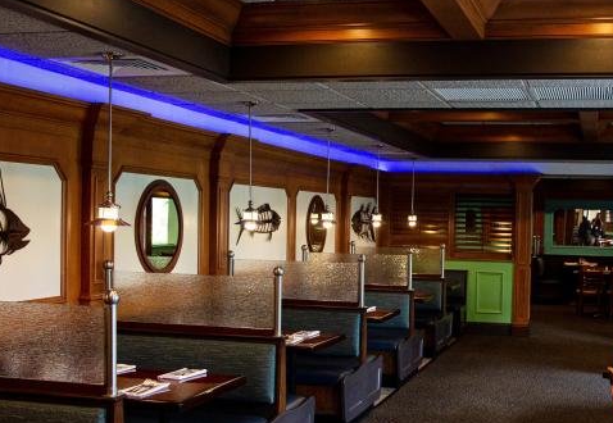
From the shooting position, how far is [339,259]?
356 inches

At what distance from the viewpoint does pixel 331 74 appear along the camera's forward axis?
5.25 meters

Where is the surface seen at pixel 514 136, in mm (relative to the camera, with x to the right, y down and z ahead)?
(3013, -1085, 11089)

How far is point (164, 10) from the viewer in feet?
15.3

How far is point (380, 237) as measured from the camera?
13.6 metres

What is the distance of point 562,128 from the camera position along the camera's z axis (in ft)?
33.3

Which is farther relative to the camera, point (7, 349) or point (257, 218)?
point (257, 218)

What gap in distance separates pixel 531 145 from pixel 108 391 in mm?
8681

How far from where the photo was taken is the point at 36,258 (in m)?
6.01

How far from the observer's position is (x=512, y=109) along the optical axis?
7.27 m

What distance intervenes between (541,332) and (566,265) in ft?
17.0

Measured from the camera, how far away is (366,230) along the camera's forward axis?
13.0 metres

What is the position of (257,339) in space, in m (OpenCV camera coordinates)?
(-0.32, 0.85, 5.25)

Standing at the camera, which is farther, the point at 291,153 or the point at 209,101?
the point at 291,153

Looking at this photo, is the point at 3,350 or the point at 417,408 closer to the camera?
the point at 3,350

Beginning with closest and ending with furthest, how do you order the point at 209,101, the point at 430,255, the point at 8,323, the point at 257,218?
the point at 8,323, the point at 209,101, the point at 257,218, the point at 430,255

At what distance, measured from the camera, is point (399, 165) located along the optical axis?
13.3m

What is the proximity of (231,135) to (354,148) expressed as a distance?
9.30 feet

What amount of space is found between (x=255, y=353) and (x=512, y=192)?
8.47 m

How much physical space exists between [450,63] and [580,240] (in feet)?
46.4

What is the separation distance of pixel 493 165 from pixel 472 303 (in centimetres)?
230

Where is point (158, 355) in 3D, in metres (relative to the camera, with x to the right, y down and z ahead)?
(-0.97, 0.97, 5.32)

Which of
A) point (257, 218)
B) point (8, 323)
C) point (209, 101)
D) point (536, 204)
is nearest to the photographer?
point (8, 323)
